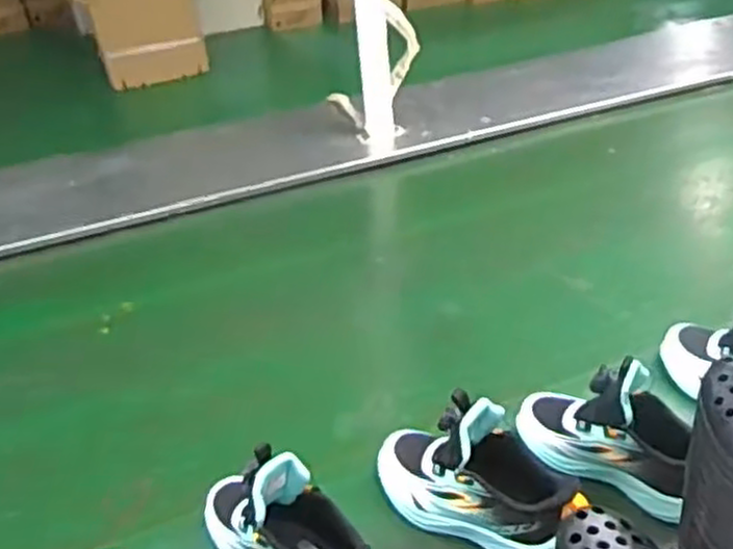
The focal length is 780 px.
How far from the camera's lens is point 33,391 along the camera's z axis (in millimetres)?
886

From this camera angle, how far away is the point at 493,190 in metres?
1.17

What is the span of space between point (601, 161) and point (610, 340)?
0.39m

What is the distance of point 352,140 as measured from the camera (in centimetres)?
129.6

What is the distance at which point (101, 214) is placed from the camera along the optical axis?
113.8 cm

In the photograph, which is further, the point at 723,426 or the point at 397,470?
the point at 397,470

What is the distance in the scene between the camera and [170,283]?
40.25 inches

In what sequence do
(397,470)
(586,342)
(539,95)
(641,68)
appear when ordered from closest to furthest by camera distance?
(397,470)
(586,342)
(539,95)
(641,68)

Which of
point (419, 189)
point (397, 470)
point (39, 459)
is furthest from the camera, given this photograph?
point (419, 189)

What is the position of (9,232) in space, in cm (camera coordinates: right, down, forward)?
(-48.4, -5.6, 111.4)

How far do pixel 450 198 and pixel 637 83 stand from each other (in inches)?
19.73

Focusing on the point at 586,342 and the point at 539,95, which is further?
the point at 539,95

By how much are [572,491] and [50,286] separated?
2.318ft

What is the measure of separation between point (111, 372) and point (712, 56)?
4.224 feet

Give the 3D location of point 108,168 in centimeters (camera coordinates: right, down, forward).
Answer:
(-38.0, -15.6, 120.6)

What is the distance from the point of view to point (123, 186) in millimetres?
1180

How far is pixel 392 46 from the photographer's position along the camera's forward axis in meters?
1.20

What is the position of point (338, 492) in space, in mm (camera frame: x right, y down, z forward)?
(-26, 208, 740)

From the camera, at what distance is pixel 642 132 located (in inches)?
47.96

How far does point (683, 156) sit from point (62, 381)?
3.033 feet

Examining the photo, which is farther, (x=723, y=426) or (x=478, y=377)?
(x=478, y=377)

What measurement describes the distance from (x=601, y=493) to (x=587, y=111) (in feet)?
2.52

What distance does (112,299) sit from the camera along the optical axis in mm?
994
